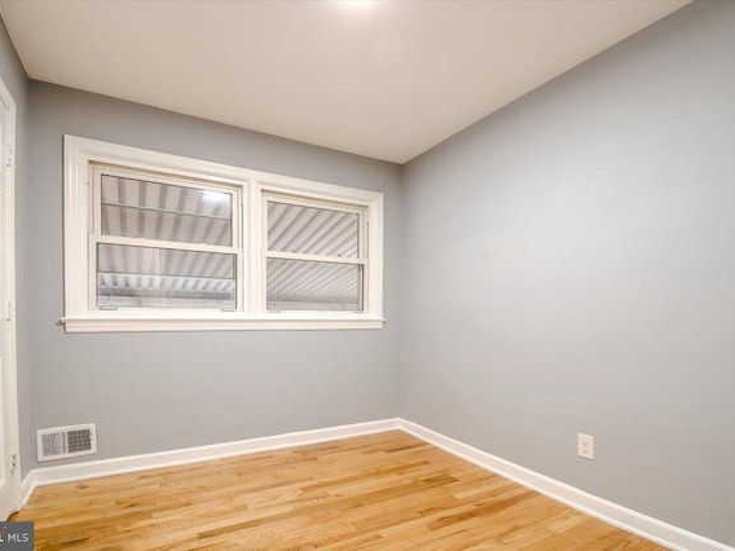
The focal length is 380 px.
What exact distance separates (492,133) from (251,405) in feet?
9.05

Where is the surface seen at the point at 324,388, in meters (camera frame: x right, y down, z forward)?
(-0.38, 0.98, 3.25)

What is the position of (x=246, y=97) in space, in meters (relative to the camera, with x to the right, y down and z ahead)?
(-0.83, -1.21, 2.54)

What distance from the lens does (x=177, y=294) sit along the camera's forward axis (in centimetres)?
282

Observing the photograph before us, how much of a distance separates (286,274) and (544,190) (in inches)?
82.2

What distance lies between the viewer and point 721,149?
1703 mm

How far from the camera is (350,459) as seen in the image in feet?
9.26

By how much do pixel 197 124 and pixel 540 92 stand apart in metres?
2.42

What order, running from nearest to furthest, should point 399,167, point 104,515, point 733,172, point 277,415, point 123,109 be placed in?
point 733,172 < point 104,515 < point 123,109 < point 277,415 < point 399,167

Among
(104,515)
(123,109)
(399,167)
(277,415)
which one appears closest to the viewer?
(104,515)

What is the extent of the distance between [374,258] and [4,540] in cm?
289

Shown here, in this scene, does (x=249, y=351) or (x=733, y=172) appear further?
(x=249, y=351)

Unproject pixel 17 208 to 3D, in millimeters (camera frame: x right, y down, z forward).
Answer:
(-1953, -371, 2055)

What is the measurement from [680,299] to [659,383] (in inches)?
16.5

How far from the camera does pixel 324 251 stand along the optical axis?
3.47 meters

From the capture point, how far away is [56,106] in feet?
7.84

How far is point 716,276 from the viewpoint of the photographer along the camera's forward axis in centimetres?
170

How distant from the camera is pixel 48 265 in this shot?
2352 mm

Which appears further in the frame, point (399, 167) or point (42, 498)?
point (399, 167)

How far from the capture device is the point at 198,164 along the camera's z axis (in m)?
2.81

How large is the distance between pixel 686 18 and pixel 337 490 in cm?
309

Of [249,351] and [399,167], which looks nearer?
[249,351]

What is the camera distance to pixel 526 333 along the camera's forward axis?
2.51 m
